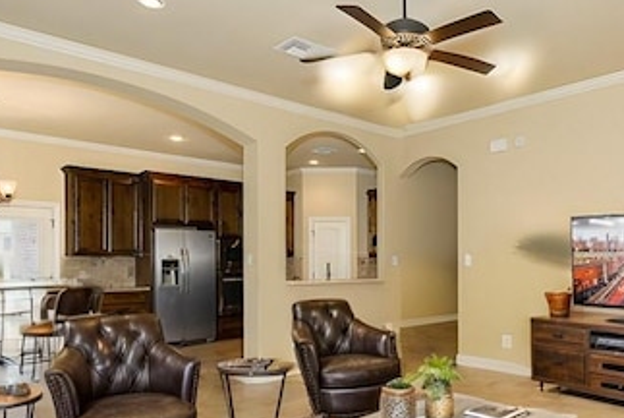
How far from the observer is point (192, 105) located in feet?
16.7

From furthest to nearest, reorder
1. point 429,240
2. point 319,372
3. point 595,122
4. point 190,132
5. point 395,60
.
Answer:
1. point 429,240
2. point 190,132
3. point 595,122
4. point 319,372
5. point 395,60

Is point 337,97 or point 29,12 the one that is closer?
point 29,12

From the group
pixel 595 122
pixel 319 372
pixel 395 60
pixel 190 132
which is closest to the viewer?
pixel 395 60

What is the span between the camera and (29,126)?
726 centimetres

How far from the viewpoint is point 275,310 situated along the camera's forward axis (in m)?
5.51

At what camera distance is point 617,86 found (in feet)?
14.8

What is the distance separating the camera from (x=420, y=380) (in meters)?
2.45

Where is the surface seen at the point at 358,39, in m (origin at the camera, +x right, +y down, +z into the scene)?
(0.38, -1.23, 4.01)

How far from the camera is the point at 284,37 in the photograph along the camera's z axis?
407cm

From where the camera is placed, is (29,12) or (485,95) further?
(485,95)

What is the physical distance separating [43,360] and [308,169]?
4.78 m

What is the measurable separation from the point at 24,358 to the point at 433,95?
5.70 m

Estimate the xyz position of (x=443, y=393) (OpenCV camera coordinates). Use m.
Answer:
(0.64, 0.89, 2.41)

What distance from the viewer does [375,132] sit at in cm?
644

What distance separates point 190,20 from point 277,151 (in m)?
1.90

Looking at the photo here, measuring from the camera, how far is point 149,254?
7.86 m

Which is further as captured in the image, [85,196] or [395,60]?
[85,196]

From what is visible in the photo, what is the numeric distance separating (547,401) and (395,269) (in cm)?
262

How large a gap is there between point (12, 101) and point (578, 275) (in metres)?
6.02

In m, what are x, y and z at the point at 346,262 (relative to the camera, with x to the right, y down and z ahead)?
(0.67, 0.95, 9.19)

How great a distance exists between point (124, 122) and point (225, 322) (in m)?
3.21

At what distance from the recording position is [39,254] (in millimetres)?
7595
